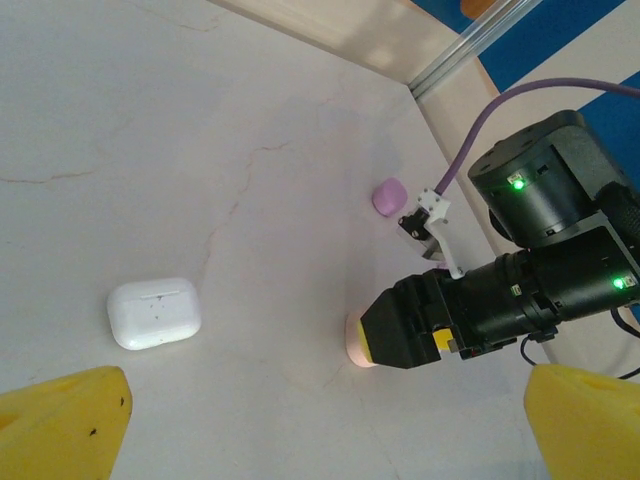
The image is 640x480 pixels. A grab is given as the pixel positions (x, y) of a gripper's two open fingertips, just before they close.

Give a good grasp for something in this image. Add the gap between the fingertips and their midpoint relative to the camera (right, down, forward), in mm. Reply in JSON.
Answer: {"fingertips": [[141, 271], [167, 361]], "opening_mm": 66, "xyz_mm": [-115, 53, 270]}

